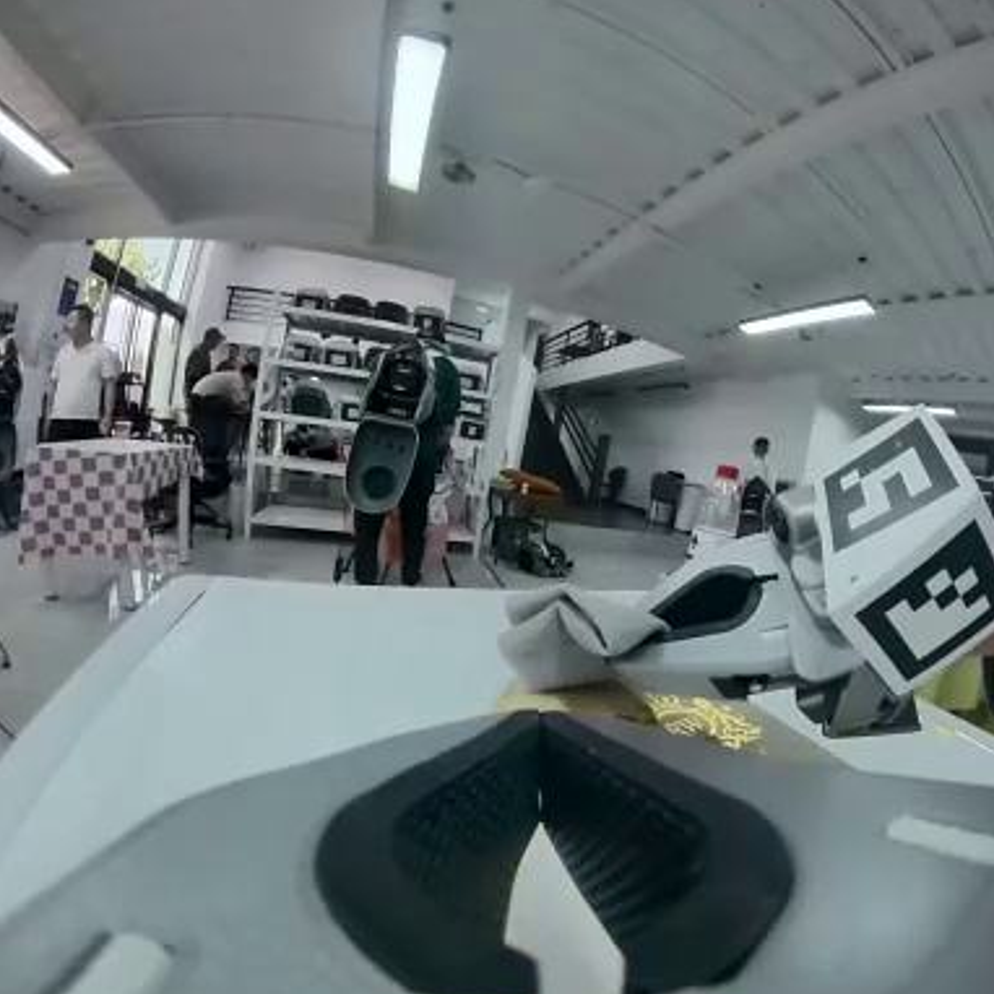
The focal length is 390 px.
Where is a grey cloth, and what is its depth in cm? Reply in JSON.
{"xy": [565, 633], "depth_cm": 21.4}
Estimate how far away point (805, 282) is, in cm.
273.6
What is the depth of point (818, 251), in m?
2.270
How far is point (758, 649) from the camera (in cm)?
16.1
